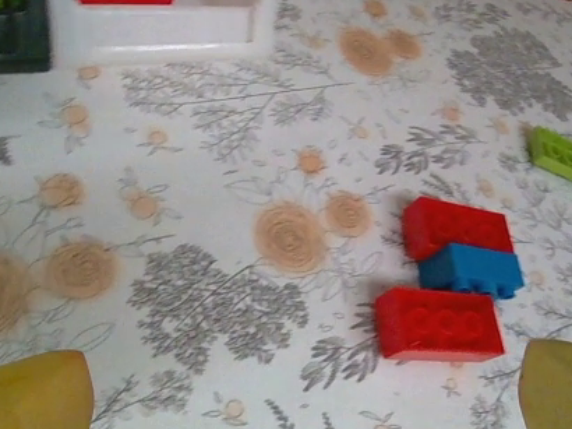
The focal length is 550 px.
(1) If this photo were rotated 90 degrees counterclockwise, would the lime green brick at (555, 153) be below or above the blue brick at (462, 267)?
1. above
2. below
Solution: 1
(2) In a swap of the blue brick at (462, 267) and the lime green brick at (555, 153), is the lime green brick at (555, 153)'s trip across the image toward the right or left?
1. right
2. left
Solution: 2
